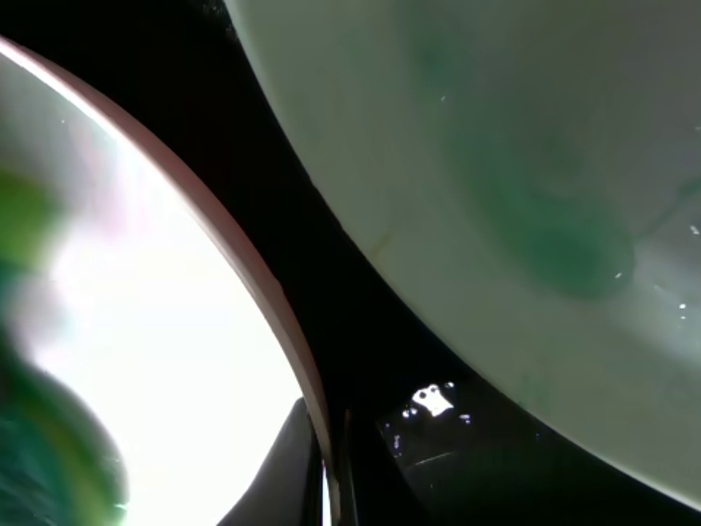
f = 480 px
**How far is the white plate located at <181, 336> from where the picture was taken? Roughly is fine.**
4 in

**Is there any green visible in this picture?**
Yes, there is.

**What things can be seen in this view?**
Two pale, round-edged dishes with green patches, a dark surface with bright glints, and dark gripper tips at the bottom.

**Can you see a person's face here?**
No, none is visible.

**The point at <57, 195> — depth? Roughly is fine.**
4 in

